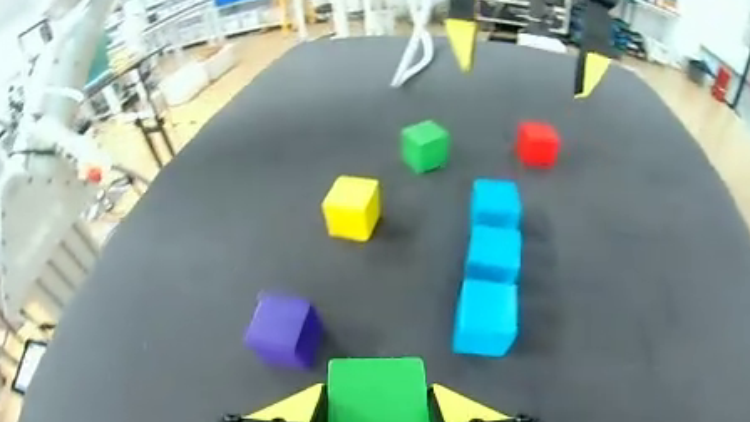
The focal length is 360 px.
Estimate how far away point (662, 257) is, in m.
0.226
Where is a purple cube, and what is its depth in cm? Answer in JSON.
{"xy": [285, 330], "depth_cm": 17.5}
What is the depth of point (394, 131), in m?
0.342
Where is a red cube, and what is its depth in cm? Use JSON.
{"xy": [538, 139], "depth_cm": 27.9}
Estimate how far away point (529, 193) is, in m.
0.276
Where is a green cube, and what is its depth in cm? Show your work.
Pixel: (426, 139)
Edge pixels: (402, 147), (447, 147)
Size in pixels = 447 - 402 = 45 px
True size: about 3.8 cm
Depth = focal length * true size / size in pixels = 360 * 3.8 / 45 = 30.4 cm
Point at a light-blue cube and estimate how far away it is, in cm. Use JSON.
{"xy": [486, 322], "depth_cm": 17.3}
